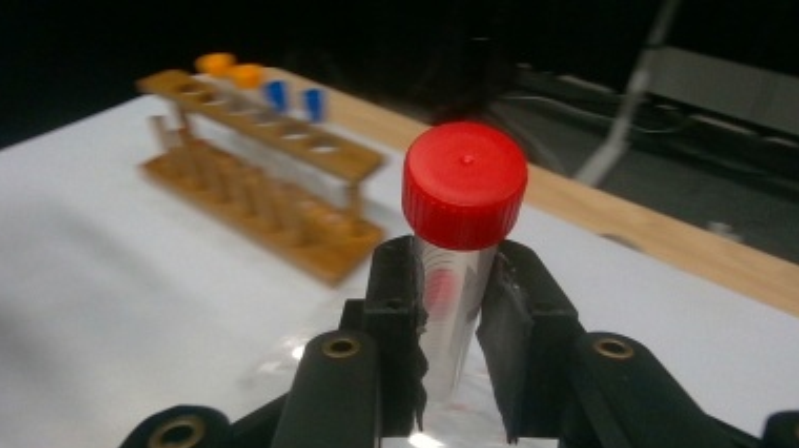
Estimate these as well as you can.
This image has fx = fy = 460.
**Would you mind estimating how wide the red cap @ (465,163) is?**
Probably around 1.6 cm.

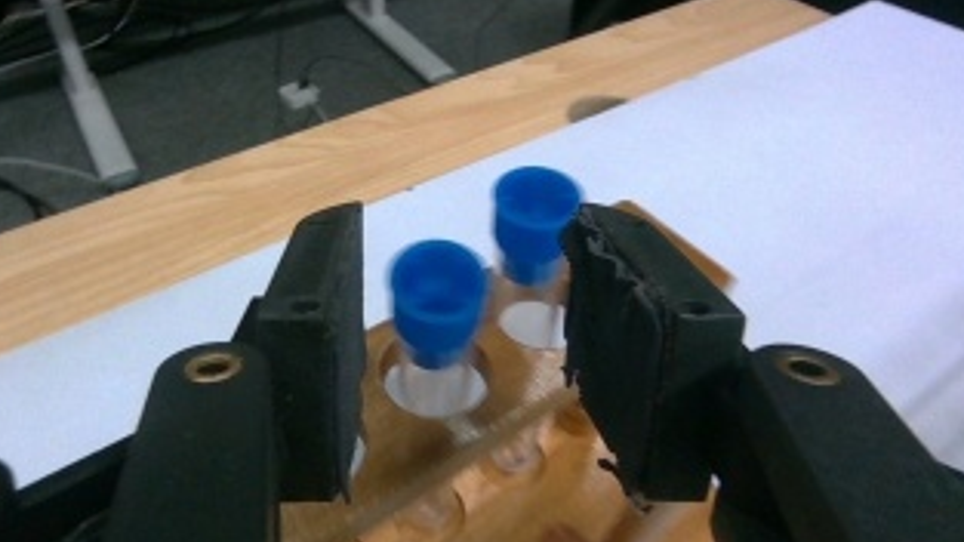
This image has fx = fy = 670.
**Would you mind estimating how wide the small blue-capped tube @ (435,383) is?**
Probably around 1.2 cm.

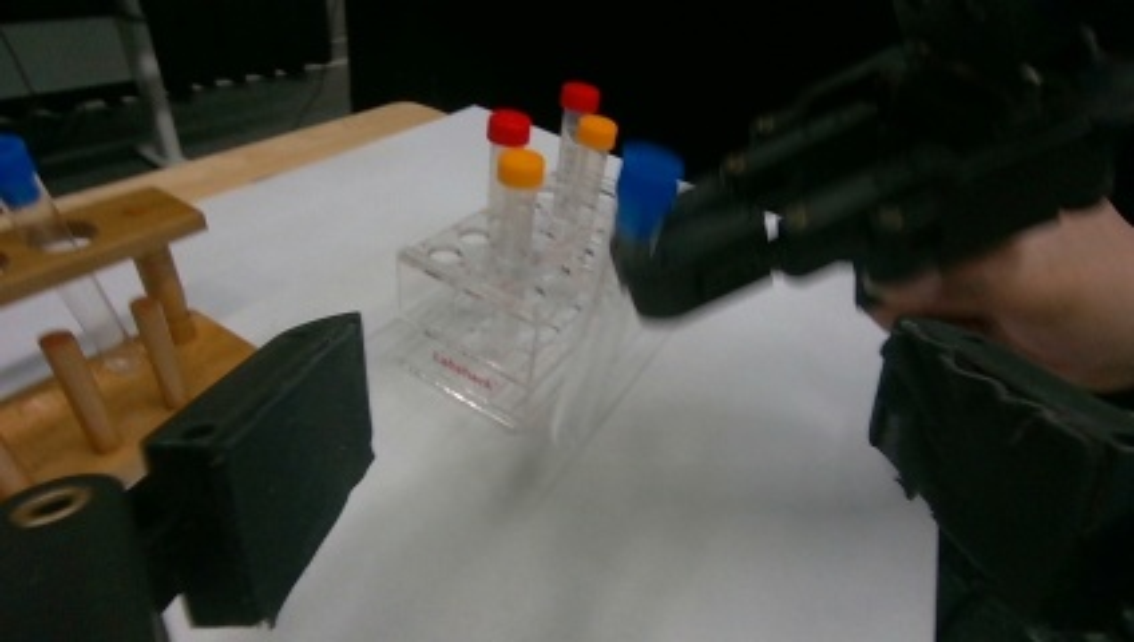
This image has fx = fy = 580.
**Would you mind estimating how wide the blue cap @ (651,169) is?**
Probably around 1.5 cm.

